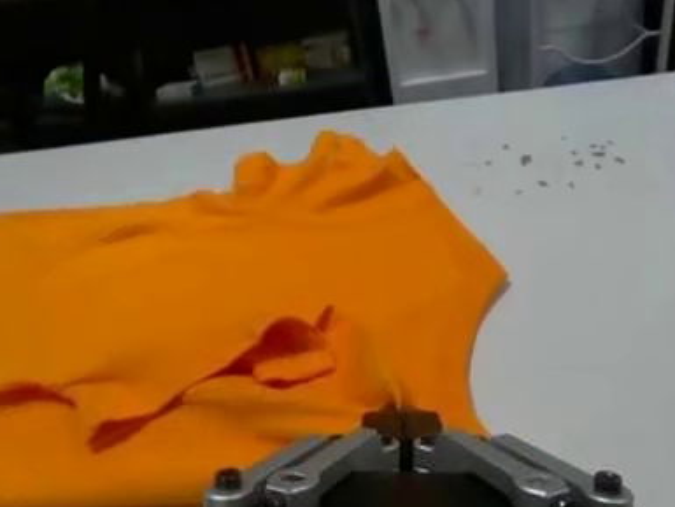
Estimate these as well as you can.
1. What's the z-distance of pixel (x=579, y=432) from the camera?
about 25 centimetres
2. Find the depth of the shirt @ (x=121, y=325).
about 38 centimetres
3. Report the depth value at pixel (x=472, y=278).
about 35 centimetres
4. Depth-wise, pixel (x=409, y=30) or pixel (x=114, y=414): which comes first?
pixel (x=114, y=414)
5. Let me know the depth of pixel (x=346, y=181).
about 46 centimetres
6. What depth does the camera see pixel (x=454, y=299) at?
about 33 centimetres
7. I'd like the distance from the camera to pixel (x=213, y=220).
about 47 centimetres
